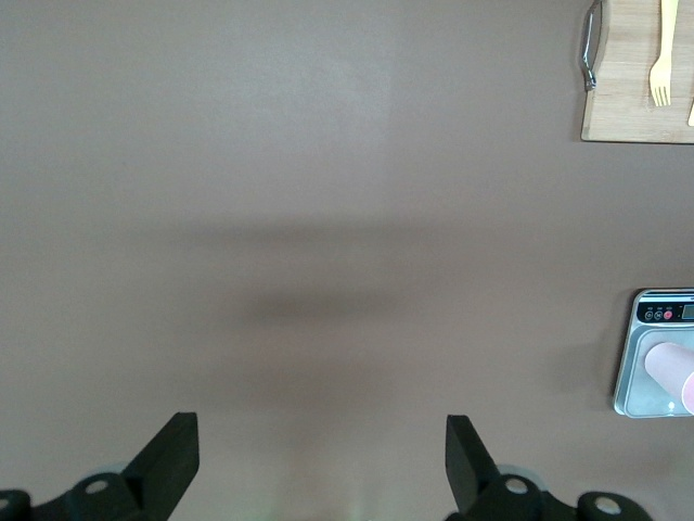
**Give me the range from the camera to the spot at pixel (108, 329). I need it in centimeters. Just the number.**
55.1

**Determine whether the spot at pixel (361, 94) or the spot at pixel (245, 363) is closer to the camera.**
spot at pixel (361, 94)

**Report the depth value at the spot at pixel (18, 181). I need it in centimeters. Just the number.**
49.3

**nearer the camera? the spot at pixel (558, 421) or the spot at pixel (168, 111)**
spot at pixel (168, 111)

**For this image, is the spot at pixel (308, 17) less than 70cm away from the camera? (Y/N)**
Y

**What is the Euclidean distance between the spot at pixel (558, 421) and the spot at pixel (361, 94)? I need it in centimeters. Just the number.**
56.6

